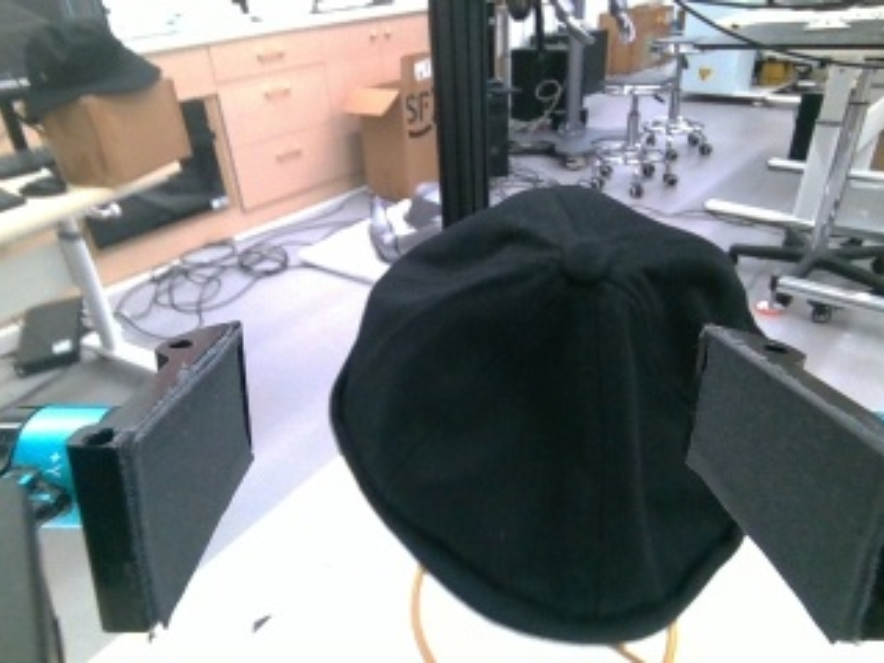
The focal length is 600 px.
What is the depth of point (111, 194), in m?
1.269
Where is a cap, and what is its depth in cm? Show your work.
Location: (542, 415)
Edges: (479, 612), (635, 213)
Apparent size = √((635 − 479)² + (612 − 213)²) = 428 px
Physical size ≈ 15.6 cm
Depth = focal length × physical size ÷ apparent size = 600 × 15.6 ÷ 428 = 21.9 cm
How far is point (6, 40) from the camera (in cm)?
137.2
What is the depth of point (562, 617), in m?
0.206
